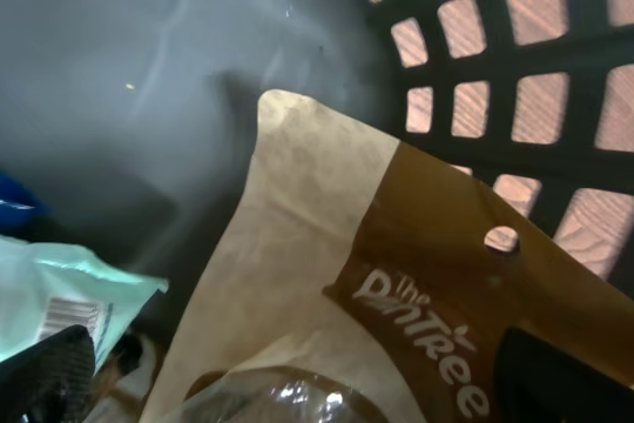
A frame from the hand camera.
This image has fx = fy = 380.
Prompt: Quick one: in the hand's frame, is the green packet up or down from the tool line, and how far? (Unit: cm)
Response: Jog 0.5 cm up.

Prompt: In the left-right direction, how far is the green packet from the fingers? (Unit: cm)
Response: Probably 8.1 cm left.

Prompt: Estimate the straight-line distance from the gripper tips to the barcode. (Unit: cm)
Response: 6.5 cm from the fingertips.

